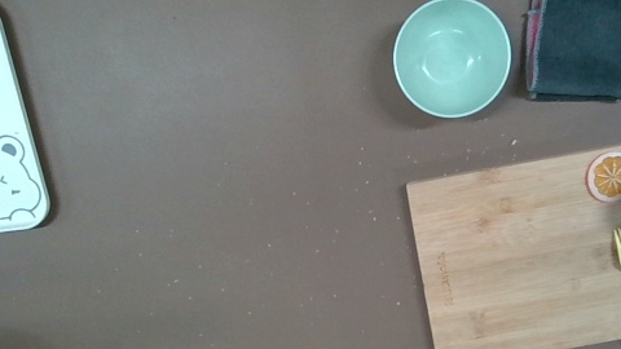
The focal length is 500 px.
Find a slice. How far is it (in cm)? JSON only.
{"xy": [612, 172], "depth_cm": 56.6}
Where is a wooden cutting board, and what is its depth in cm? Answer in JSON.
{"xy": [523, 278], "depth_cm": 59.6}
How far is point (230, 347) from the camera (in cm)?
63.7
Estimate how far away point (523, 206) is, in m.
0.58
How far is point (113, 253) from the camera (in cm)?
61.4
